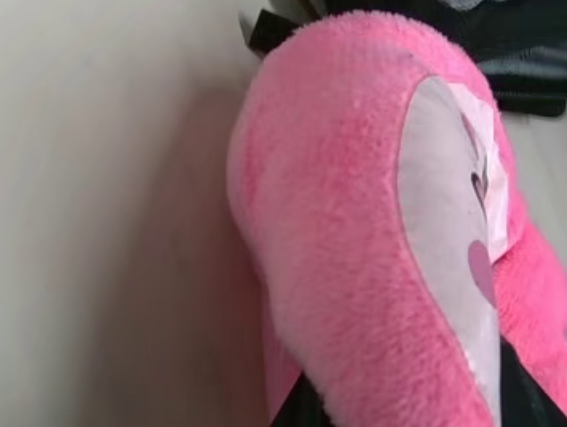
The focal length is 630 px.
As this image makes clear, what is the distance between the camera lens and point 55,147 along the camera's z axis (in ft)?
0.355

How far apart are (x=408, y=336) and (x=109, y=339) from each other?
0.195 feet

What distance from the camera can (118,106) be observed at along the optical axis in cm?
11.8

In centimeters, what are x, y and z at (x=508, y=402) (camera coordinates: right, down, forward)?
(2.3, 1.9, 6.2)

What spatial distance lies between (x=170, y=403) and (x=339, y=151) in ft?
0.187

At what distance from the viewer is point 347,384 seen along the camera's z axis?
2.38 inches

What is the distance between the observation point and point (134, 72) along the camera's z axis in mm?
123

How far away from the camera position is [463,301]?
62mm

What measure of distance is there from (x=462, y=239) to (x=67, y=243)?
65mm

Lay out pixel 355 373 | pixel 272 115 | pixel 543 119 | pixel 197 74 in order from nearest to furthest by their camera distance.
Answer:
pixel 355 373, pixel 272 115, pixel 197 74, pixel 543 119

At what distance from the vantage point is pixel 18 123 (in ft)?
0.347

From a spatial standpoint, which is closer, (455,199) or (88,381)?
(455,199)

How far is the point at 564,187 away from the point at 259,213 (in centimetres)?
20.6

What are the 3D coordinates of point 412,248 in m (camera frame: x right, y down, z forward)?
(0.013, 0.003, 0.063)

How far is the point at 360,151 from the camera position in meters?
0.070

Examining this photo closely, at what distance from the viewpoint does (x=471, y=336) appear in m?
0.060

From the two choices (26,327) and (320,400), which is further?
(26,327)

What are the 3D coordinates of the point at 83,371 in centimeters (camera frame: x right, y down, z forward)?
(-3.1, 2.4, 9.9)

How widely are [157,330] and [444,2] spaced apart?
3.92 inches

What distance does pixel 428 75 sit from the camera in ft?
0.278

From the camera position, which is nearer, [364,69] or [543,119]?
[364,69]

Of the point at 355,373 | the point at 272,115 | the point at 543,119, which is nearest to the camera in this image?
the point at 355,373

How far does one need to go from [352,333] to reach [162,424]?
5.4 cm
